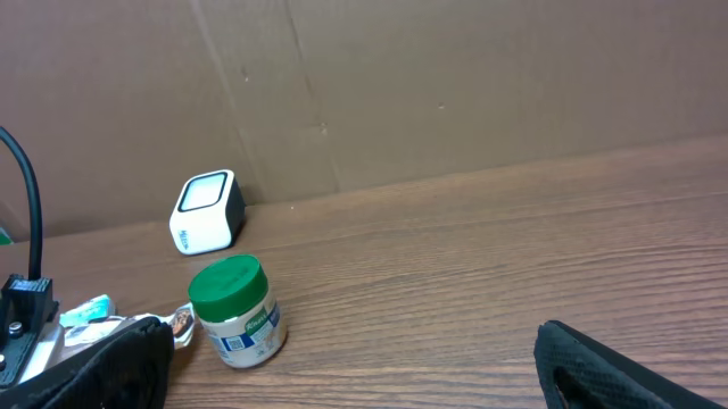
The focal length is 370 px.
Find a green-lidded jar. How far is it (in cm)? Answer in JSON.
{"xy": [231, 294], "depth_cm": 30.3}
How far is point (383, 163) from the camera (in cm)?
62.2
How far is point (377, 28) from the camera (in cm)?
52.7
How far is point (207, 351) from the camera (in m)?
0.367
